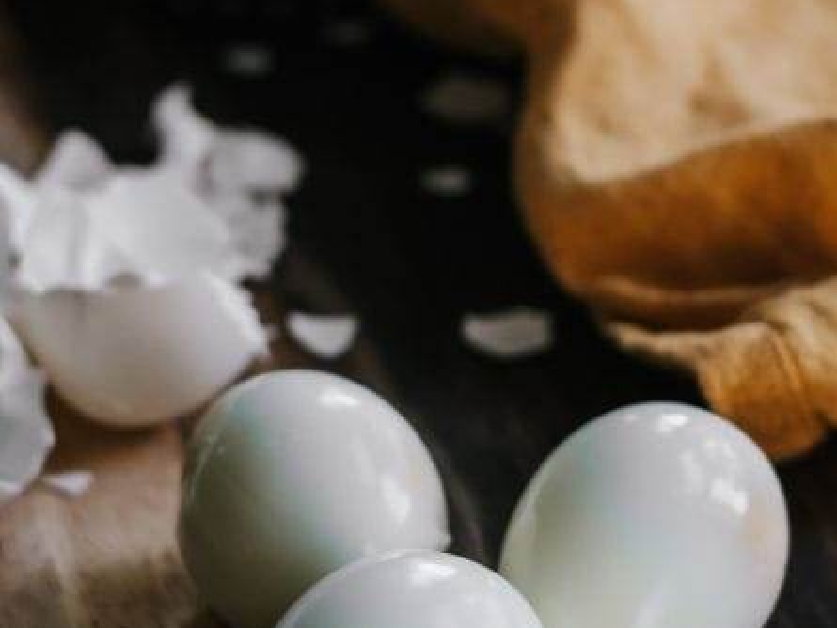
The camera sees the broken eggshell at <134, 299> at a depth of 61.5 centimeters.
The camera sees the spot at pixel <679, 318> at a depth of 65.3 centimeters.
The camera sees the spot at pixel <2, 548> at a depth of 61.2 centimeters.
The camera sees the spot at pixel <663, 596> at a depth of 55.8 centimeters.
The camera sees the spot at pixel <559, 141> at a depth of 67.8 centimeters.
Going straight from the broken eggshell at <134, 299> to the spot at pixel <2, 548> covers 4.9 centimeters.
